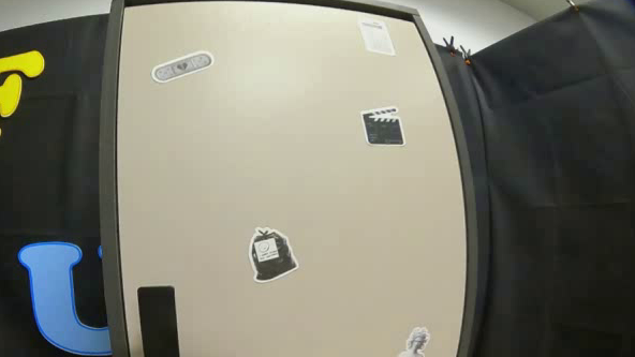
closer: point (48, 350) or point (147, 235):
Point (147, 235)
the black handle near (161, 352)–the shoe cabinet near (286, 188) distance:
20 centimetres
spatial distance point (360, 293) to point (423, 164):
16 centimetres
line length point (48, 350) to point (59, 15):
110 centimetres
